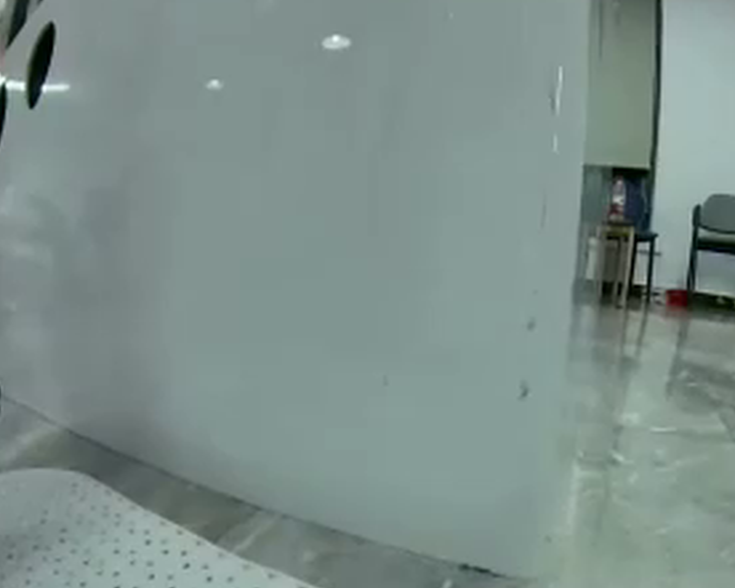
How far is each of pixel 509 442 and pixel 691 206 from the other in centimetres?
306.6

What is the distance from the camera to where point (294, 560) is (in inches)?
8.87

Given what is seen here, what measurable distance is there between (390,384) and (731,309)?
3.017 m

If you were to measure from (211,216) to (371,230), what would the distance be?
12.1cm

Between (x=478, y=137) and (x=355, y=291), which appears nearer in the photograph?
(x=478, y=137)

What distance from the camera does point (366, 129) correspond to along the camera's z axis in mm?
210

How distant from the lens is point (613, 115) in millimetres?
2692

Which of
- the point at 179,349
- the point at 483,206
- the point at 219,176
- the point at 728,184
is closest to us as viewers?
the point at 483,206

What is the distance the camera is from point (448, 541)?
0.659 feet

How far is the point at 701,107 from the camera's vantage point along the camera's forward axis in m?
2.238

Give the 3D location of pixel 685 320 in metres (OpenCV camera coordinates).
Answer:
(1.336, 0.033, 1.399)

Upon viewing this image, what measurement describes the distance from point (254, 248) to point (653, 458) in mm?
381

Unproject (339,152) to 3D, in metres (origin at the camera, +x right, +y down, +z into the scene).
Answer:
(-0.016, -0.072, 0.220)

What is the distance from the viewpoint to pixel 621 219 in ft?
5.919

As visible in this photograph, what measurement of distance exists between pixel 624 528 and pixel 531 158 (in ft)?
0.811

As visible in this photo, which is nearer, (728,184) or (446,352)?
(446,352)

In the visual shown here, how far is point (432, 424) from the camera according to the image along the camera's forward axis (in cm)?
20.0

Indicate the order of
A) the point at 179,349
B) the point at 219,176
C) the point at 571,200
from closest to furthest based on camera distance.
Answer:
the point at 571,200 → the point at 219,176 → the point at 179,349

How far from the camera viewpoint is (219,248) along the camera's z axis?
0.274 m

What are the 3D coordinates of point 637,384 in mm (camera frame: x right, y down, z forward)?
(423, 124, 533)

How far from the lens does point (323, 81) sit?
22.3 cm

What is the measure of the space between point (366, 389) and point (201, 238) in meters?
0.155

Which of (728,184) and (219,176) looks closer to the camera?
(219,176)
